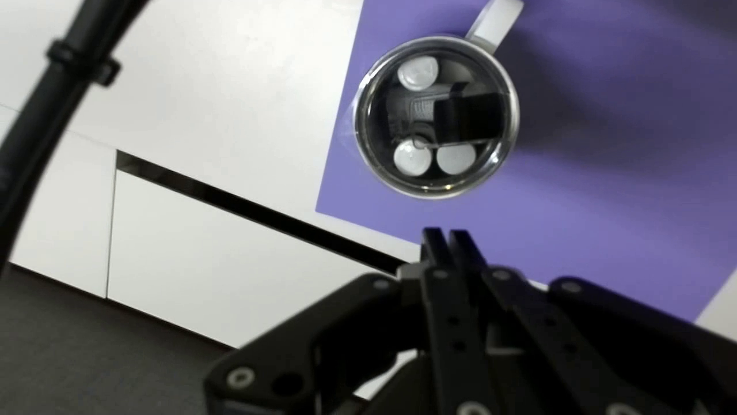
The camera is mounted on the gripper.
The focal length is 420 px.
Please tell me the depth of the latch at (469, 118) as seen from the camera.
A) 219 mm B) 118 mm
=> A
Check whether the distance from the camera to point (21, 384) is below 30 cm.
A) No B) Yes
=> A
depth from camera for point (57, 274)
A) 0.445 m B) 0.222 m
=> A
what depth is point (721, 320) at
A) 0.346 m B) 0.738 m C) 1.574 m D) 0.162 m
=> A
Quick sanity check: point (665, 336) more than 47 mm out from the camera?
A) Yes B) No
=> A
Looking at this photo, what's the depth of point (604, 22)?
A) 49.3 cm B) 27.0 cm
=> B
